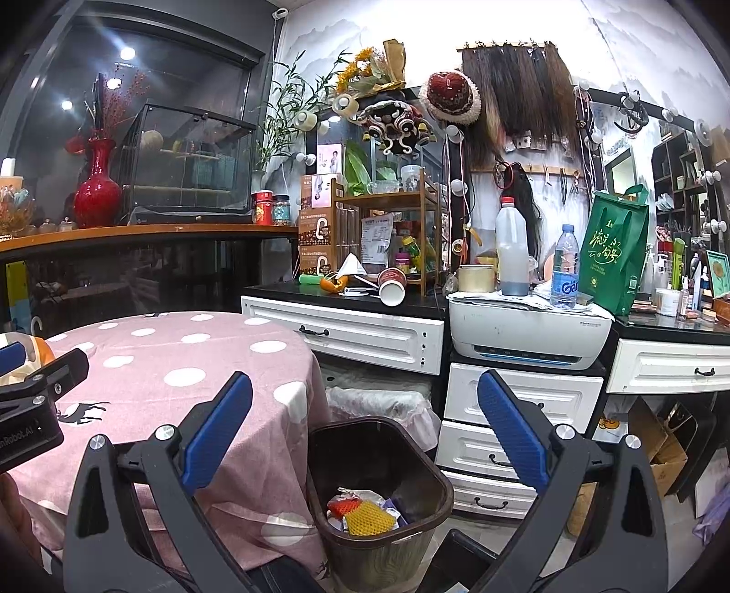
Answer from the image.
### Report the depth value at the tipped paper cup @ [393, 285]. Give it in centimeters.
71.0 cm

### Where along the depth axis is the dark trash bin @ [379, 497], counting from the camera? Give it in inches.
21.5 in

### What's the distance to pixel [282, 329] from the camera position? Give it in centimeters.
63.2 cm

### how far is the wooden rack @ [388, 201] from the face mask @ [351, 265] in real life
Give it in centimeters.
25.9 cm

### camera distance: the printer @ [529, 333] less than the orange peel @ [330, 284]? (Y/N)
Y

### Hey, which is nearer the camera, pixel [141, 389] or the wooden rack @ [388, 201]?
Pixel [141, 389]

